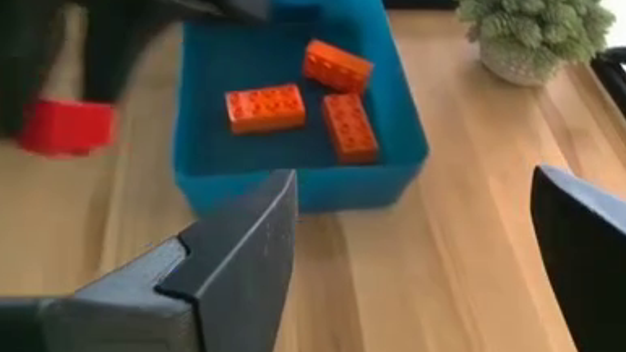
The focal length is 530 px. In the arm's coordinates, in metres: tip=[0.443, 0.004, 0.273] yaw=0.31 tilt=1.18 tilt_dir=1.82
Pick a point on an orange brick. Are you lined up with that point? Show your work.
Orange brick: at (265, 111)
Where the gripper would land, going straight down: below the picture
Gap right in the picture ≈ -0.068 m
Gap up in the picture ≈ 0.259 m
Picture right, in the arm's axes = (cos(yaw), sin(yaw)) = (cos(0.31), sin(0.31)) = (0.952, 0.305)
Picture up, in the arm's axes = (-sin(yaw), cos(yaw)) = (-0.305, 0.952)
Move = gap right × picture right + gap up × picture up = -0.068 × (0.952, 0.305) + 0.259 × (-0.305, 0.952) = (-0.144, 0.226) m
New position = tip + move = (0.443, 0.004) + (-0.144, 0.226) = (0.299, 0.230) m
Distance to move = √((-0.144)² + 0.226²) = 0.268 m
Lined up (within 0.02 m)? 0.268 ≥ 0.02, so no
